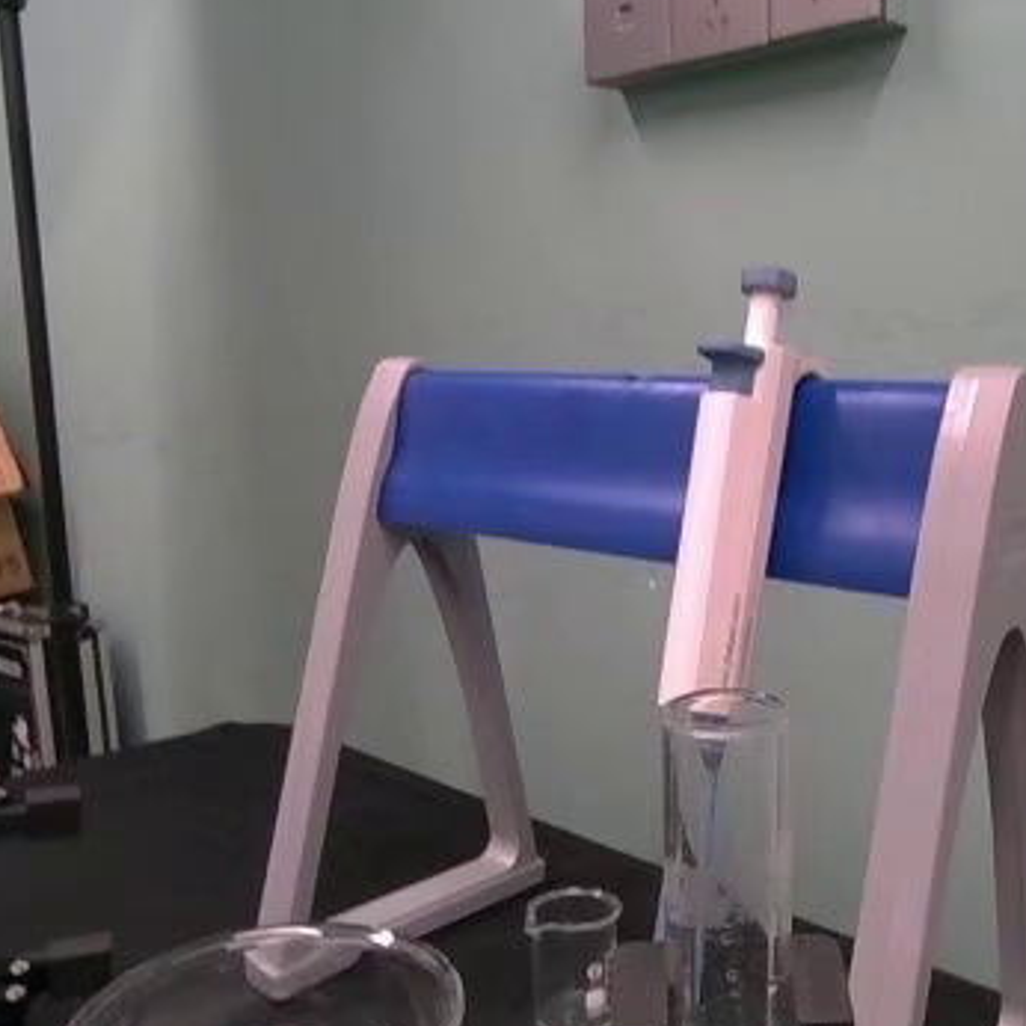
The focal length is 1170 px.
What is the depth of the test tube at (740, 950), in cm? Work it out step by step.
Real size ≈ 1.6 cm
Edges: (667, 954), (786, 949)
Size in pixels = sqrt((786 - 667)^2 + (954 - 949)^2) = 119 px
Distance from the camera = focal length * real size / size in pixels = 1170 * 1.6 / 119 = 15.7 cm
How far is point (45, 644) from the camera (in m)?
1.589
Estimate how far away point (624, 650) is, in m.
1.021
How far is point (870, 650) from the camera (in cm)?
85.5
